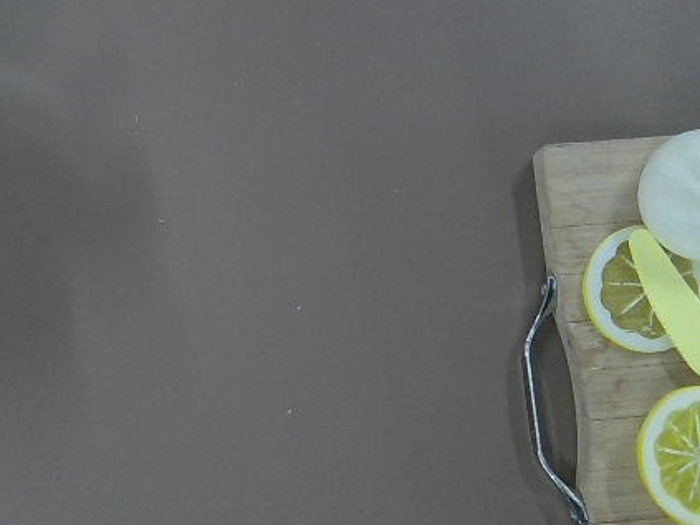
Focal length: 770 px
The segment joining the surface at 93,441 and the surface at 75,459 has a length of 11 millimeters.
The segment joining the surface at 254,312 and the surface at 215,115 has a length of 99 millimeters.
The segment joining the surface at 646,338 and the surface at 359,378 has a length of 131 millimeters.
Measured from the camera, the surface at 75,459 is 346 millimeters away.
